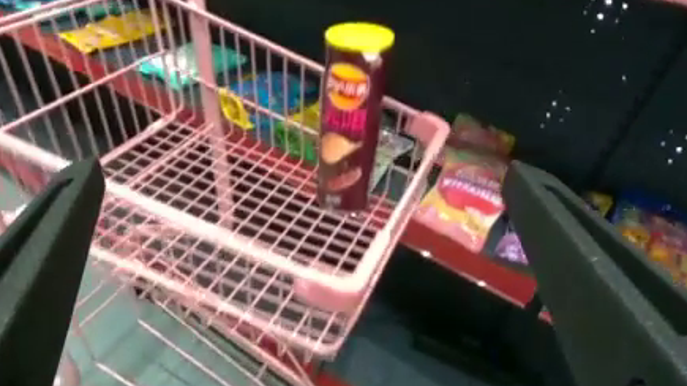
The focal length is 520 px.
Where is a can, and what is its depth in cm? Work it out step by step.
Pixel: (351, 113)
Endpoints: (333, 207), (361, 23)
Apparent size = √((361 − 333)² + (207 − 23)²) = 186 px
Physical size ≈ 20.7 cm
Depth = focal length × physical size / apparent size = 520 × 20.7 / 186 = 57.9 cm
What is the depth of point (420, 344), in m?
1.07
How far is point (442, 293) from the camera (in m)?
1.10
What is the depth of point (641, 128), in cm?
81.0
